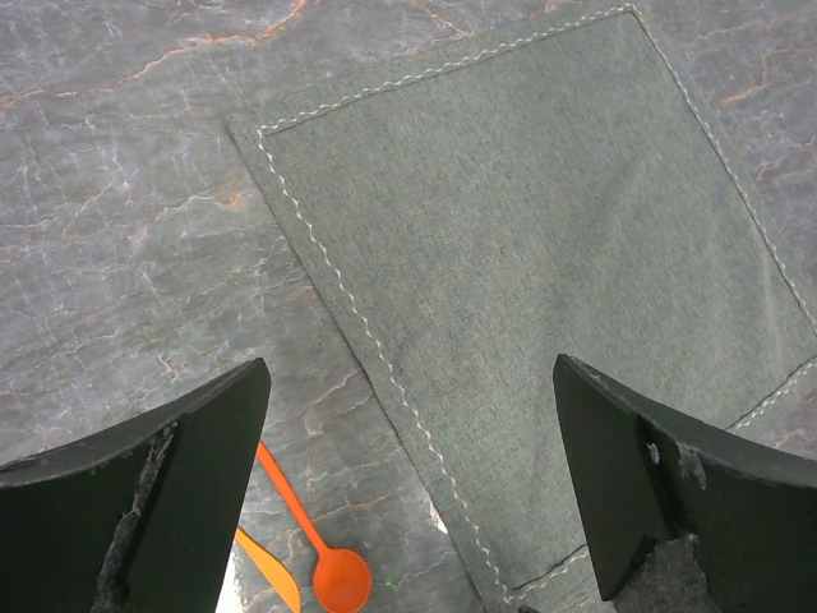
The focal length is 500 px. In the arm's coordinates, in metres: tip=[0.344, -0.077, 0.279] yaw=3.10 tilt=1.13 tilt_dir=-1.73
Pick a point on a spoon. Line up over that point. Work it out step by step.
Spoon: at (313, 537)
Going straight down, the gripper lands at: (331, 406)
Offset right in the image ≈ -0.010 m
Offset up in the image ≈ -0.096 m
Image right, in the arm's axes = (cos(yaw), sin(yaw)) = (cos(3.10), sin(3.10)) = (-0.999, 0.042)
Image up, in the arm's axes = (-sin(yaw), cos(yaw)) = (-0.042, -0.999)
Move = offset right × image right + offset up × image up = -0.010 × (-0.999, 0.042) + (-0.096) × (-0.042, -0.999) = (0.014, 0.095) m
New position = tip + move = (0.344, -0.077) + (0.014, 0.095) = (0.358, 0.018) m
Distance to move = √(0.014² + 0.095²) = 0.096 m
Already lined up (within 0.02 m)? 0.096 ≥ 0.02, so no
